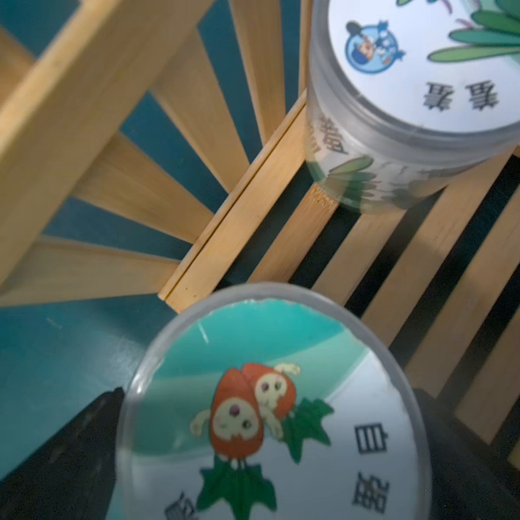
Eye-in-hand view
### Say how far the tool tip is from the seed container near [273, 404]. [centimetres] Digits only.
2.6

